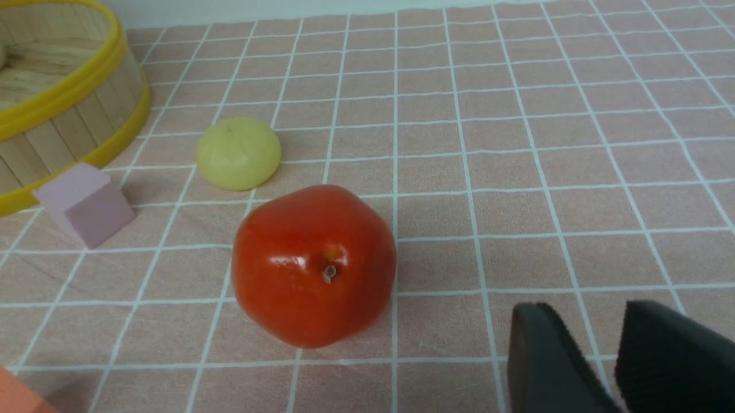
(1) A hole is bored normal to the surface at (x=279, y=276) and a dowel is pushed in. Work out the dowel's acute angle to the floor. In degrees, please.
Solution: 33
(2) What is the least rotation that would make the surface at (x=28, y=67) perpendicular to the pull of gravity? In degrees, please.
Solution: 4
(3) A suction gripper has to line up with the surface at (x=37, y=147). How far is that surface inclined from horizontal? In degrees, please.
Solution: 88
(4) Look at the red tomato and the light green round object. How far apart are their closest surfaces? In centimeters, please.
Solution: 10
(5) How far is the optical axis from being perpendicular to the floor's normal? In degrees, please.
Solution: 44
